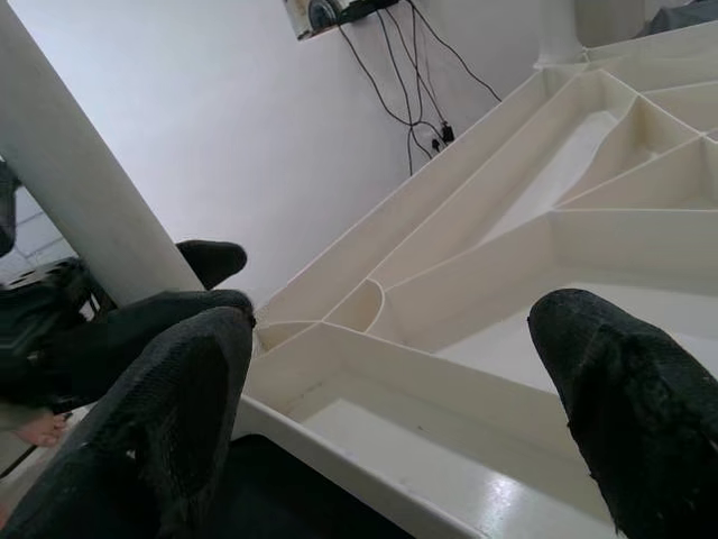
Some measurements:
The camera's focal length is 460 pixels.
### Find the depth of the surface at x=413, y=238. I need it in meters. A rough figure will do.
0.29 m.

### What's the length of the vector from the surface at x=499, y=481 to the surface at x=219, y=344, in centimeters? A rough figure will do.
12 cm.

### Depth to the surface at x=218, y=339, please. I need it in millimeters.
82 mm.

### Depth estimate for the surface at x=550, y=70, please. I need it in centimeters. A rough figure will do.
45 cm.

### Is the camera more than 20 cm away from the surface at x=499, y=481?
No.

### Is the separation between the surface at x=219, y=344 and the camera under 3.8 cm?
No.

